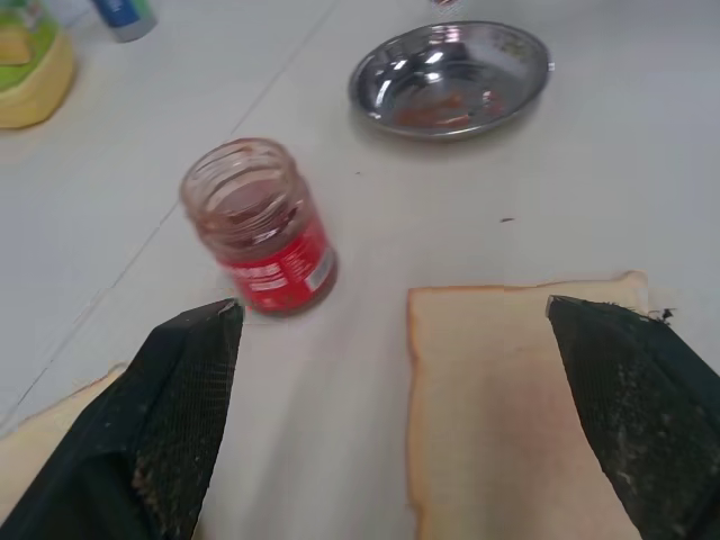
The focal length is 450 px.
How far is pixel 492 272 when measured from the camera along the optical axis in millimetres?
235

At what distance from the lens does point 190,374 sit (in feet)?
0.238

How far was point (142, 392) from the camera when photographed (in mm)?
63

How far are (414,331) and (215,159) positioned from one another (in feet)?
0.400

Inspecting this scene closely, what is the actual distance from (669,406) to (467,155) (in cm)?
25.0

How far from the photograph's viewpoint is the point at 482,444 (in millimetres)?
180

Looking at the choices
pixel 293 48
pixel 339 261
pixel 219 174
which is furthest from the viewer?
pixel 293 48

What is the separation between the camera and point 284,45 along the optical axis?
1.469ft

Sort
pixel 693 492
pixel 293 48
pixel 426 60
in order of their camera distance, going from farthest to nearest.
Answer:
pixel 293 48 > pixel 426 60 > pixel 693 492

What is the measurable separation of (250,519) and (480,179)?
221 millimetres

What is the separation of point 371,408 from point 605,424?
13.6 centimetres

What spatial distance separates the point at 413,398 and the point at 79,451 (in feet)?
0.509

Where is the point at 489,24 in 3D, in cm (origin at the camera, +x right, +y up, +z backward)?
(9.6, 18.9, -32.8)

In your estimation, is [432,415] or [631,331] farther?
[432,415]

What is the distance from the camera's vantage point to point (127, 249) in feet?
1.008

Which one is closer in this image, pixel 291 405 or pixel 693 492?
pixel 693 492

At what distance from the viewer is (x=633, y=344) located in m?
0.070

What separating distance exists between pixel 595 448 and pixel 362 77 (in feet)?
1.025

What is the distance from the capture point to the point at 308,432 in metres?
0.204

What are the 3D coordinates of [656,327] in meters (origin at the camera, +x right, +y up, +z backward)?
(0.048, -0.008, -0.073)

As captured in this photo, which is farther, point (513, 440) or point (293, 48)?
point (293, 48)

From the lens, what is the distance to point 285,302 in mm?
223

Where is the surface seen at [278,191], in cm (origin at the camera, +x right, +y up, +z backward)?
(-3.5, 3.7, -19.2)
